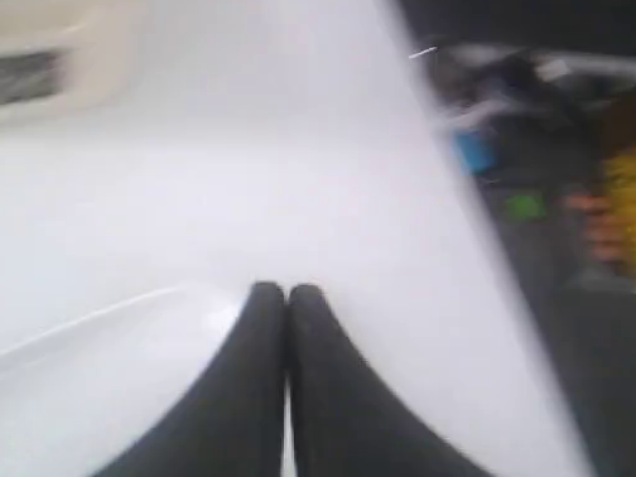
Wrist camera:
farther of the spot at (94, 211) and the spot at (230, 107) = spot at (230, 107)
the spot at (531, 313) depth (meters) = 0.48
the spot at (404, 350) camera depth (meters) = 0.40
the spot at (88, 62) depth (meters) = 0.35
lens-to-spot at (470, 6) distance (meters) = 0.62
